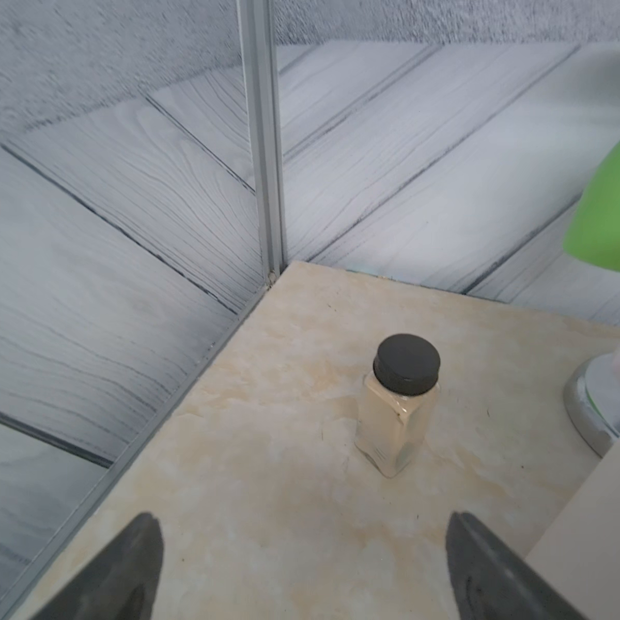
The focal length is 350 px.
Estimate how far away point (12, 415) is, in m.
0.24
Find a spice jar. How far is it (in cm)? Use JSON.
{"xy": [401, 388], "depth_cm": 22.0}
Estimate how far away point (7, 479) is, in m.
0.24
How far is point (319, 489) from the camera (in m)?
0.27
